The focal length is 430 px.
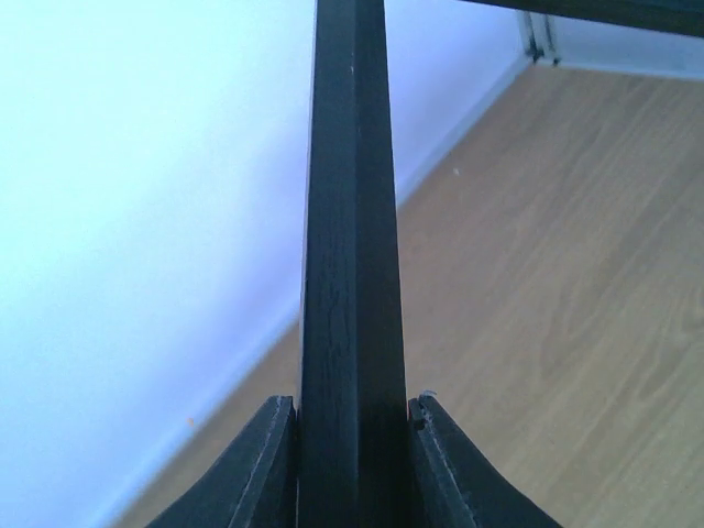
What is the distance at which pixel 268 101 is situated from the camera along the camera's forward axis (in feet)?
1.279

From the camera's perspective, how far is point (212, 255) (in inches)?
16.64

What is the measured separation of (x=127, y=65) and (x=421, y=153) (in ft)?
1.084

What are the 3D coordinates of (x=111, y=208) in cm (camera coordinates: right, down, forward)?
(-19.5, -4.9, 34.9)

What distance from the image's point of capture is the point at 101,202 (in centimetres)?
34.3

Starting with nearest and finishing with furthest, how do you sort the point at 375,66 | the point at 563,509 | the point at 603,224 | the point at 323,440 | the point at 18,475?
the point at 323,440 < the point at 375,66 < the point at 563,509 < the point at 603,224 < the point at 18,475

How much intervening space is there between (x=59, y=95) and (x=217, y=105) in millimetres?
113

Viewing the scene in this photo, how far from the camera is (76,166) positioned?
0.322 metres

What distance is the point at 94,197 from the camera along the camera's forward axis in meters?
0.338

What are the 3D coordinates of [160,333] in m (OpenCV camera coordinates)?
(-0.188, 0.064, 0.424)

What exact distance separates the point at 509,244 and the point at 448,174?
5.13 inches

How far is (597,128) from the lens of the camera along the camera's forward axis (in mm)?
428

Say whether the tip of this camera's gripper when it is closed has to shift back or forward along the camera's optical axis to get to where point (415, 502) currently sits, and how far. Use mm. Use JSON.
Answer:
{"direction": "back", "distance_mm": 41}

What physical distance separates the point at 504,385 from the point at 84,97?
38.0 cm

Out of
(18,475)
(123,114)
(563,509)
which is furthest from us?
(18,475)

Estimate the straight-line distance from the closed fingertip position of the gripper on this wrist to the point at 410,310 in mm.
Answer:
327

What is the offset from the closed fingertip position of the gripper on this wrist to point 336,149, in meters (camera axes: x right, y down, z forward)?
(-0.004, -0.062, 0.006)

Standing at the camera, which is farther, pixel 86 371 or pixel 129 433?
pixel 129 433

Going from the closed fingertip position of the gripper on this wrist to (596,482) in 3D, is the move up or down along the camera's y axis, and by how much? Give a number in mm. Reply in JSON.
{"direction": "down", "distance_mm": 104}

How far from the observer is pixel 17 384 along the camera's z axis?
1.191ft

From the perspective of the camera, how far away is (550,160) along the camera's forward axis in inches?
17.09

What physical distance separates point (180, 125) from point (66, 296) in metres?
0.171

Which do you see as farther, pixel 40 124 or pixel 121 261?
pixel 121 261

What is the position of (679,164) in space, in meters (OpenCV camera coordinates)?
(0.282, -0.089, 0.366)

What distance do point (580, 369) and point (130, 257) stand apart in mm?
376

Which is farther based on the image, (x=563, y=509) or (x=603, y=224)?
(x=603, y=224)

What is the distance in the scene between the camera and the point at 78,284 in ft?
1.178
